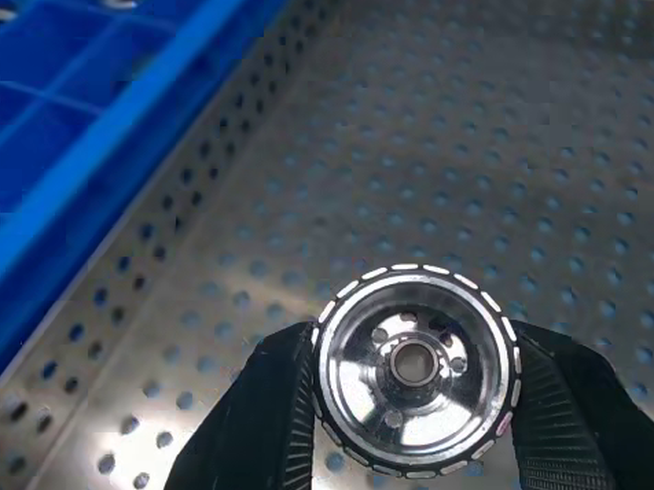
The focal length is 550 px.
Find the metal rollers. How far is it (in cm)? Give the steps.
Pixel: (412, 368)
Endpoints: (412, 263), (422, 477)
Size in pixels = √((422 − 412)² + (477 − 263)²) = 214 px
True size ≈ 3.6 cm
Distance = focal length × true size / size in pixels = 550 × 3.6 / 214 = 9.3 cm
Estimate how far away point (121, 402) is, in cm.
21.7
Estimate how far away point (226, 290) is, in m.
0.24
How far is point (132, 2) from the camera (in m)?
0.29
